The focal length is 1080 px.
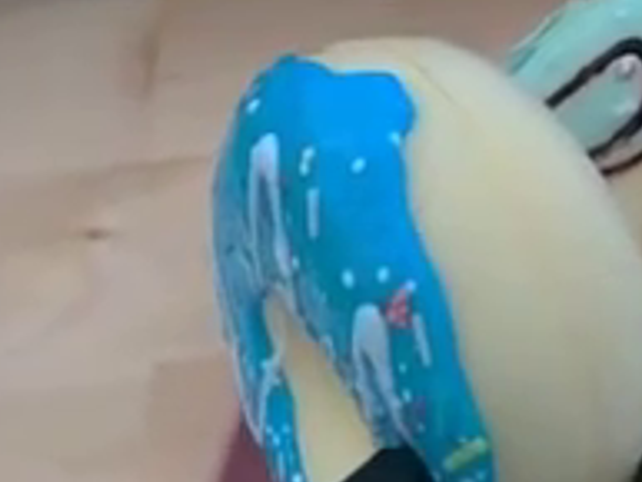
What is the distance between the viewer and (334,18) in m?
0.232

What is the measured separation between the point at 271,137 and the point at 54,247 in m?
0.128

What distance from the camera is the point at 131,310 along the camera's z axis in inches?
8.75

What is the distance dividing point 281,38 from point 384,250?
5.48 inches

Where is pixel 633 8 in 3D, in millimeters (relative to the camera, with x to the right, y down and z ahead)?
(45, -33, 154)

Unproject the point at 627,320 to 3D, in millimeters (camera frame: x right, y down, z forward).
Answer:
(29, 8, 100)

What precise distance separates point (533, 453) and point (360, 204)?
0.096ft

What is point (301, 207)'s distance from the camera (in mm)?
112

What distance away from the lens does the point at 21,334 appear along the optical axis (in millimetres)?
229

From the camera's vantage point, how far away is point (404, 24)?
225 mm

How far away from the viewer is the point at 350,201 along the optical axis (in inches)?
4.20

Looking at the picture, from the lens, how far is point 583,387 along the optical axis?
0.098 meters

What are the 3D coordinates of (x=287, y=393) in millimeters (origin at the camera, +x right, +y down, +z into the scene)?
(-4, 18, 126)

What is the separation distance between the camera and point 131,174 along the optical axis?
9.25 inches

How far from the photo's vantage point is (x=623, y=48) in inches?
6.01

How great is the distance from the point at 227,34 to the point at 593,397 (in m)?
0.161
